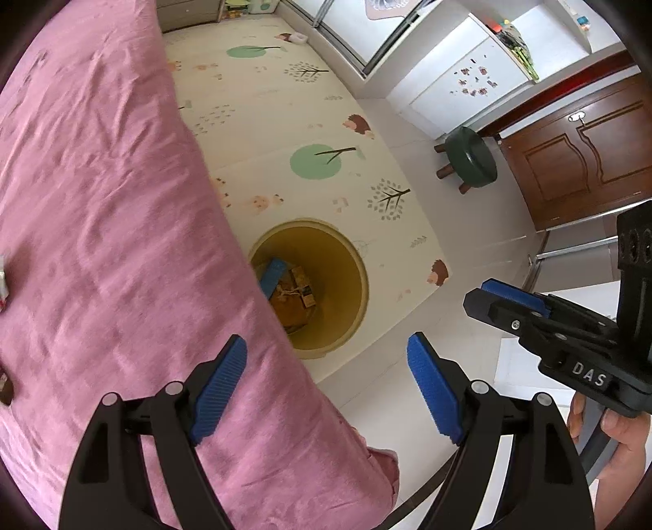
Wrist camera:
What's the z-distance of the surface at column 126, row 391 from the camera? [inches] 6.1 inches
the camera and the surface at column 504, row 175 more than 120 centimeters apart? yes
